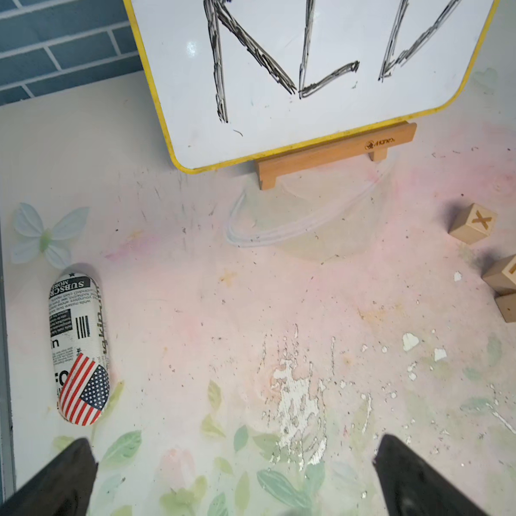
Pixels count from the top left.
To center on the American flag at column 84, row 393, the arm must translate left.
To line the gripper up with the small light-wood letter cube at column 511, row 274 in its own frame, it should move 31.3 centimetres to the right and 5.8 centimetres down.
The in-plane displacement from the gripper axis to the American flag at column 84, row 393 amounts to 16.2 centimetres to the left and 15.9 centimetres down.
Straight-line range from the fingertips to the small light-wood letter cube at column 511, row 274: 39.2 centimetres.
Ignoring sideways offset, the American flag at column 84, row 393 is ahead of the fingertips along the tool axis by 16.5 centimetres.
